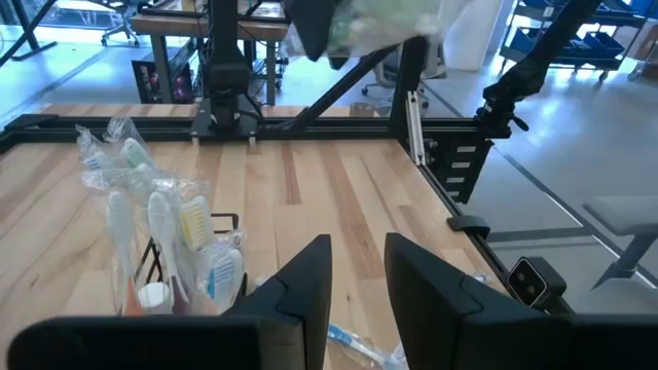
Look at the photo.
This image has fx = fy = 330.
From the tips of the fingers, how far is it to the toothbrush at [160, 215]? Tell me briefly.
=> Around 13.9 centimetres, I'd say.
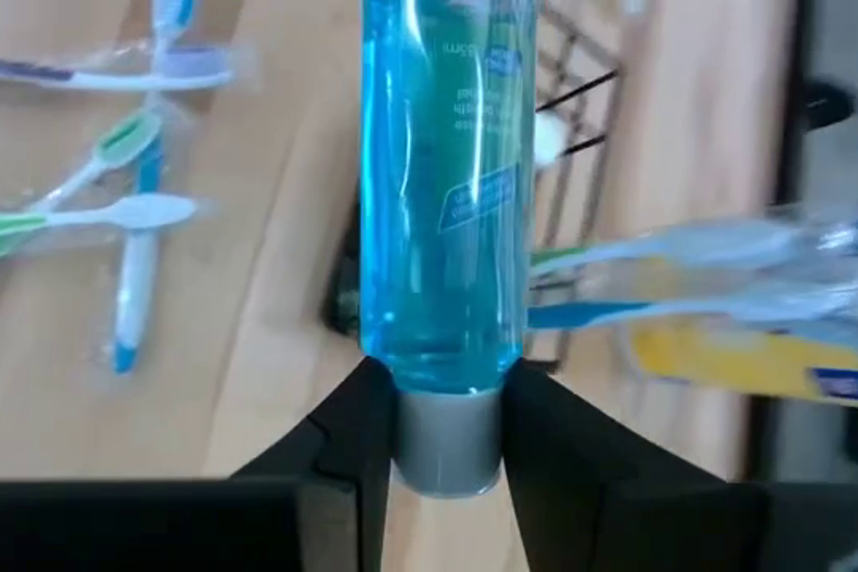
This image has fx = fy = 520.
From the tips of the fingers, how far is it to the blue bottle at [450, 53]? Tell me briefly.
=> Around 6.2 centimetres, I'd say.
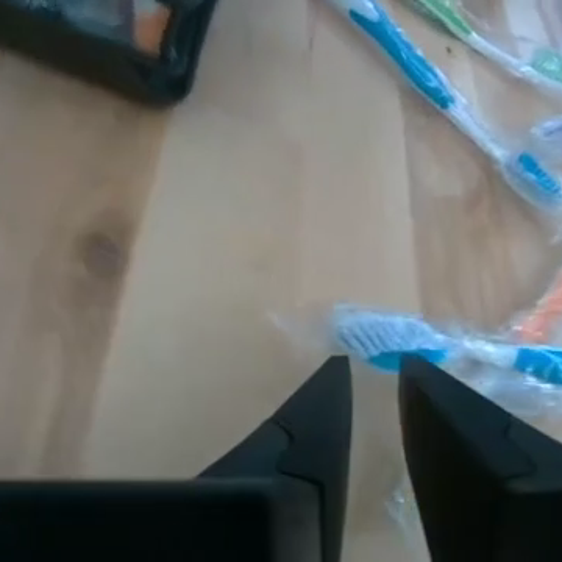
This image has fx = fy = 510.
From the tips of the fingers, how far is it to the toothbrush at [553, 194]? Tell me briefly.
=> Around 13.8 centimetres, I'd say.
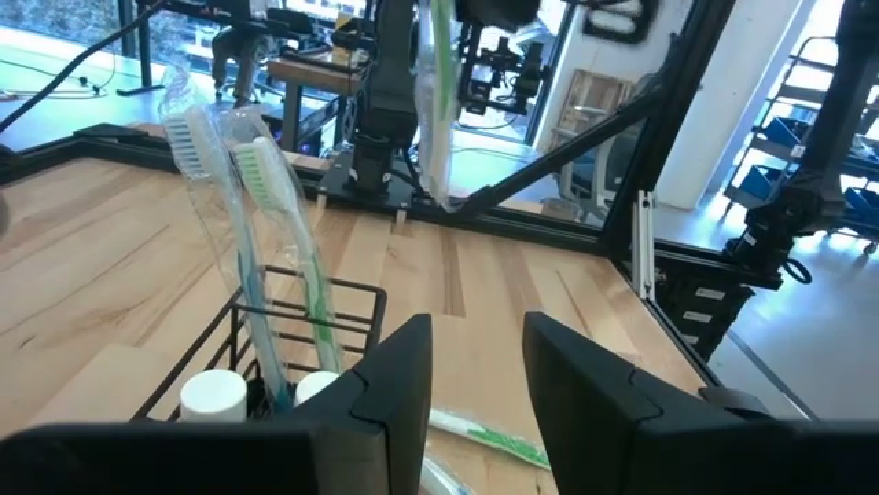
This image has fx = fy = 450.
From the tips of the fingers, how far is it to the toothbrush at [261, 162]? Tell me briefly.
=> Around 11.3 centimetres, I'd say.
